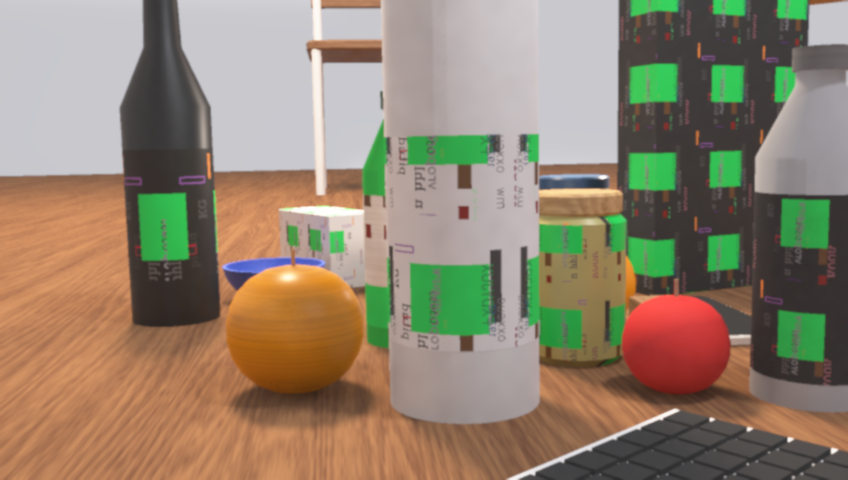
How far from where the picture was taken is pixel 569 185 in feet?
2.937

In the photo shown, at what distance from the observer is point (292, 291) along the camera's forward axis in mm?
484

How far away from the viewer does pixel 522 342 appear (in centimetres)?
46.0

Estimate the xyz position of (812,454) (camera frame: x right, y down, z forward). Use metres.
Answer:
(0.165, 0.091, 0.355)

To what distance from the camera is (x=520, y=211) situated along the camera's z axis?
17.73 inches

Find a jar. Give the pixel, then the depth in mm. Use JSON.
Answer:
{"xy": [581, 276], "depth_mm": 547}

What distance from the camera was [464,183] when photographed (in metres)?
0.437

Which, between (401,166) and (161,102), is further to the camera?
(161,102)

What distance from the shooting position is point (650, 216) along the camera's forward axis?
798mm

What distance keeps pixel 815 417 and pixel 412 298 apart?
0.227 m

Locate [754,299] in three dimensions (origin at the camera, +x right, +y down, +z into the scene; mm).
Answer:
(193, 35, 488)

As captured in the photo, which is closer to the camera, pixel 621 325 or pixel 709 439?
pixel 709 439

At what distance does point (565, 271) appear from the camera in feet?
1.801

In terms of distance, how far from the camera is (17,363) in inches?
23.53

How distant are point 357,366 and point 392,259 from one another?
132 mm

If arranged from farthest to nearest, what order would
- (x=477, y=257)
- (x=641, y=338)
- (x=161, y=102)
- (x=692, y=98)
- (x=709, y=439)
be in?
1. (x=692, y=98)
2. (x=161, y=102)
3. (x=641, y=338)
4. (x=477, y=257)
5. (x=709, y=439)

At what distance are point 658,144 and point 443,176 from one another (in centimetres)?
41.1

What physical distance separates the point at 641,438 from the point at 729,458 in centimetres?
4.0
